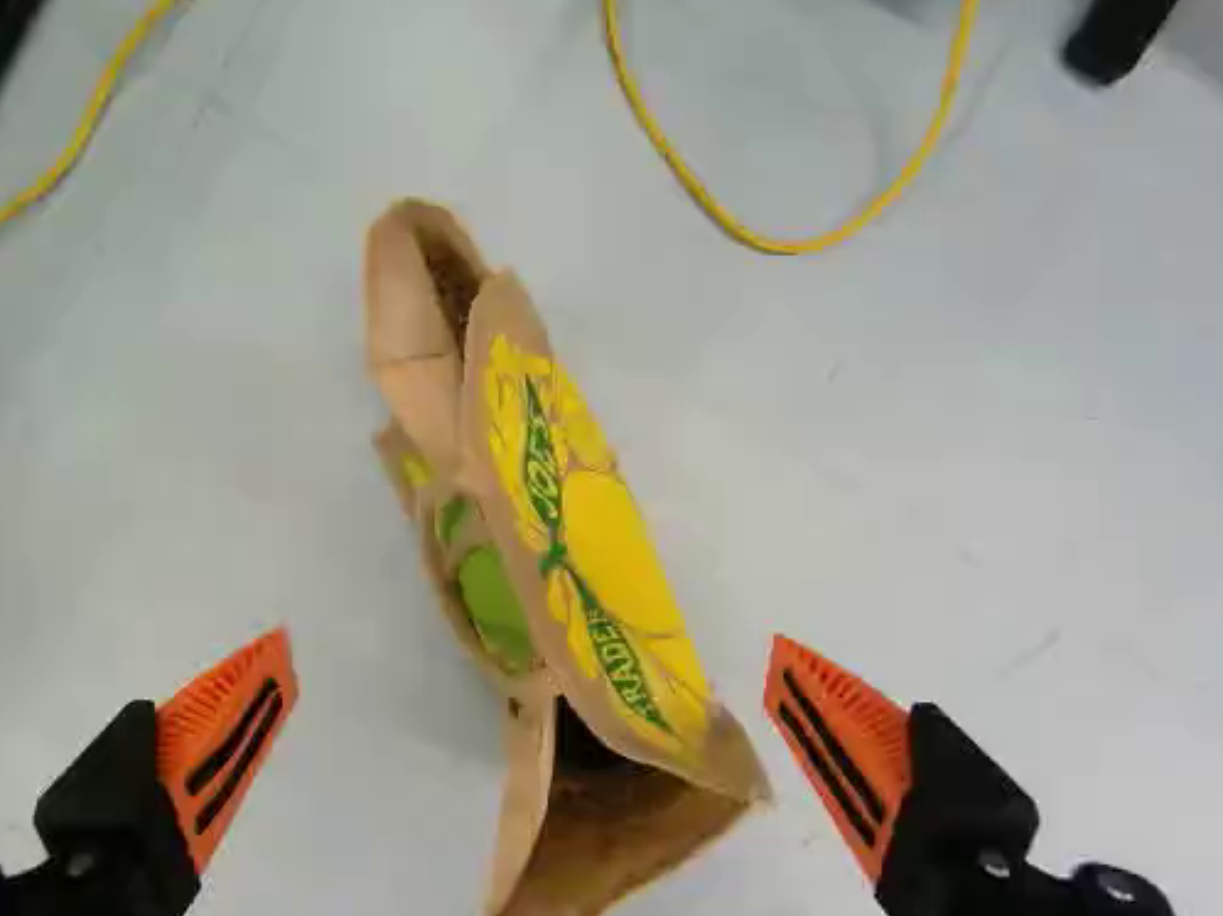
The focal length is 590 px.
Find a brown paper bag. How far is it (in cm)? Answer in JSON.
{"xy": [566, 543], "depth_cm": 45.5}
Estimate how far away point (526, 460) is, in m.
0.442
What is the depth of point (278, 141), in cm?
64.3
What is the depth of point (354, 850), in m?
0.692
